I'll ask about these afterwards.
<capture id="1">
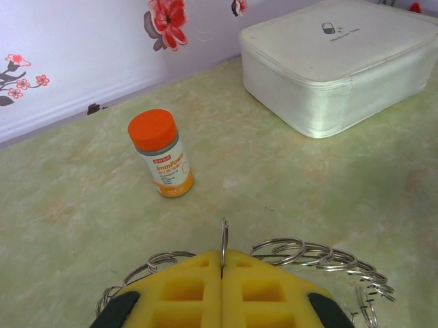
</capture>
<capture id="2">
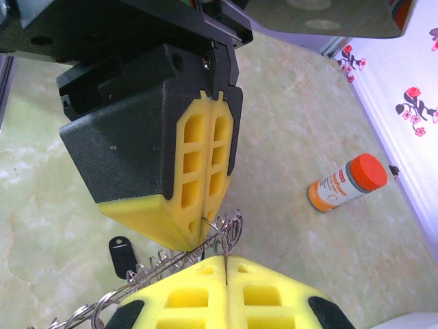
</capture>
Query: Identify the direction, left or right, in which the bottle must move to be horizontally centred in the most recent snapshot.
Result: left
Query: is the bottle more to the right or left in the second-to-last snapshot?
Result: left
